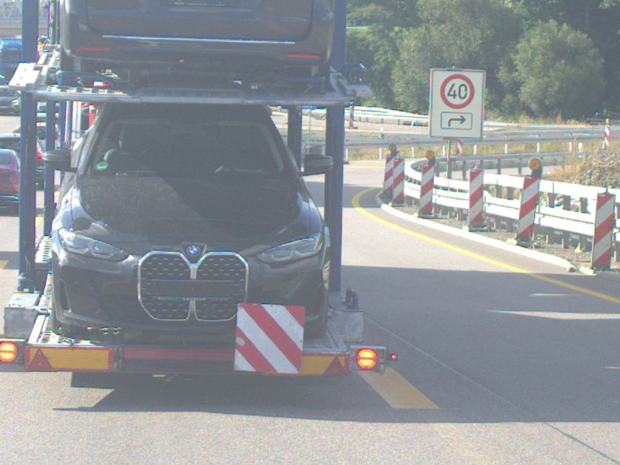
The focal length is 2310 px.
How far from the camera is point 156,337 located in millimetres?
16068

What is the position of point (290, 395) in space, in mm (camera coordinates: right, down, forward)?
(-130, 1067, 15213)

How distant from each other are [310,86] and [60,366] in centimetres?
284

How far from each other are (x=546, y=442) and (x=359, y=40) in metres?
5.50

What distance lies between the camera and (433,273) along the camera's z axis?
3194 cm

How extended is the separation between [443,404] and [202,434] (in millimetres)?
2359

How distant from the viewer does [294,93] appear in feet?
51.5

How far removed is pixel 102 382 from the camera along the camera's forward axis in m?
16.6

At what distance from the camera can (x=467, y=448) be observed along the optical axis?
13.0 m

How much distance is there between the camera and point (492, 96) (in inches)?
2110

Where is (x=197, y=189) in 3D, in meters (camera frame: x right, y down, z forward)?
(-0.73, -0.28, 15.00)

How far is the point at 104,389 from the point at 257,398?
48.0 inches

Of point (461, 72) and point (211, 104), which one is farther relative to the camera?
point (461, 72)

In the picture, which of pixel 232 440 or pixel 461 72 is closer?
pixel 232 440

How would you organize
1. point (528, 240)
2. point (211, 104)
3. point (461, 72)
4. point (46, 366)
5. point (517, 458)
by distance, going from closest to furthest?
point (517, 458) → point (46, 366) → point (211, 104) → point (528, 240) → point (461, 72)

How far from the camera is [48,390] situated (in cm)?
1604

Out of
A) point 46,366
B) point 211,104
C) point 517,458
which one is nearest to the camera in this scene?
point 517,458

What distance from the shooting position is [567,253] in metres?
36.2

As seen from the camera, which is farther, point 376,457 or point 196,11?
point 196,11

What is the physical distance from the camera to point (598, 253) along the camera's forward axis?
3652 cm

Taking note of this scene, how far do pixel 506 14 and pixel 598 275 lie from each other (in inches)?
865

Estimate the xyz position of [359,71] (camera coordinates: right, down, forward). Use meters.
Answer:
(0.39, -1.25, 18.01)

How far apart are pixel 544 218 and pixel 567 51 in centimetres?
1437
